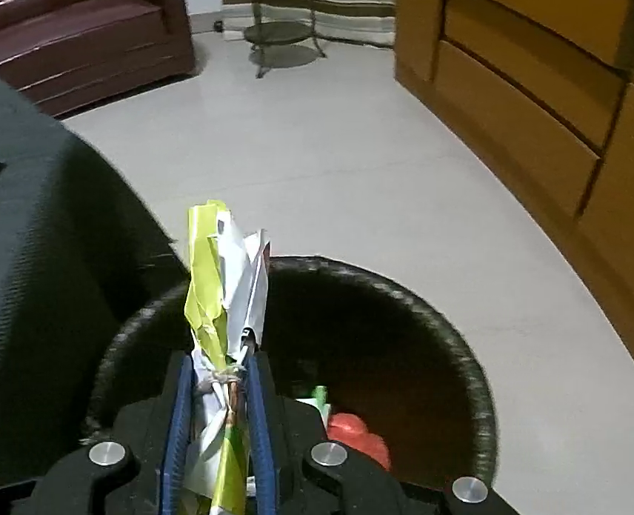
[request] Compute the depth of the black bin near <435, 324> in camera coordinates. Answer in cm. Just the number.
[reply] 28.4
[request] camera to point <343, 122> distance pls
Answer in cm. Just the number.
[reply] 140.1
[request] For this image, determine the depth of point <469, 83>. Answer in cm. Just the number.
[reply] 116.1
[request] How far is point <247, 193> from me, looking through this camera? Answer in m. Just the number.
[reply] 1.153
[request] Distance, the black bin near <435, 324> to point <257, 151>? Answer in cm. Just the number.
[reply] 108.7
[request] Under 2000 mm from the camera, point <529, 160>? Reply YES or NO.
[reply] YES
